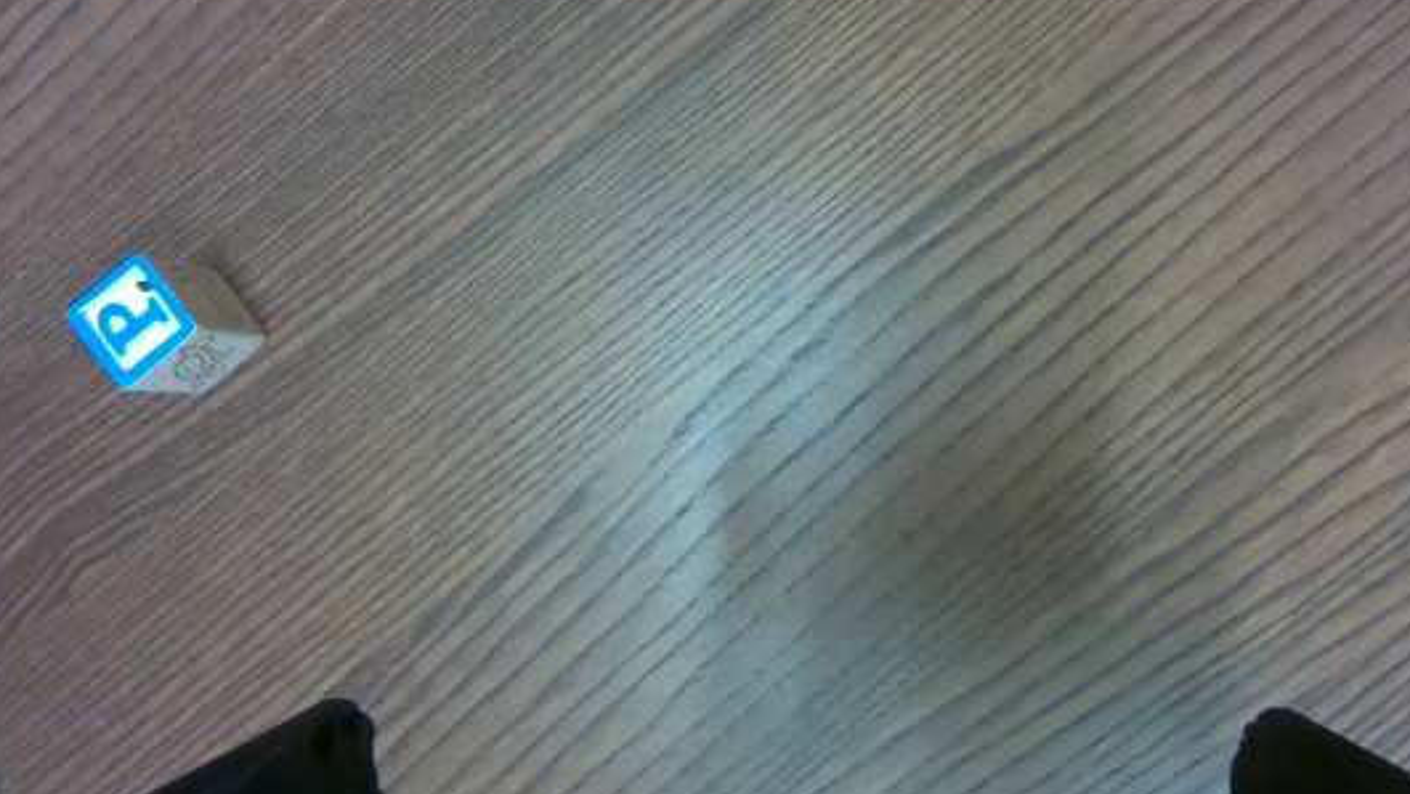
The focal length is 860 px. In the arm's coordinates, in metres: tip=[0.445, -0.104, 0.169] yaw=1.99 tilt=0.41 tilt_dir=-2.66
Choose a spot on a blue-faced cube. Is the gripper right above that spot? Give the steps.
Blue-faced cube: pixel (163, 322)
Spot straight below the gripper: (844, 536)
Gap right in the picture ≈ -0.198 m
Gap up in the picture ≈ 0.063 m
Picture right, in the arm's axes = (cos(yaw), sin(yaw)) = (cos(1.99), sin(1.99)) = (-0.407, 0.913)
Picture up, in the arm's axes = (-sin(yaw), cos(yaw)) = (-0.913, -0.407)
Move = gap right * picture right + gap up * picture up = -0.198 * (-0.407, 0.913) + 0.063 * (-0.913, -0.407) = (0.023, -0.206) m
Goal = tip + move = (0.445, -0.104) + (0.023, -0.206) = (0.468, -0.310) m
Distance to move = sqrt(0.023^2 + (-0.206)^2) = 0.207 m
Lined up (within 0.02 m)? 0.207 >= 0.02, so no
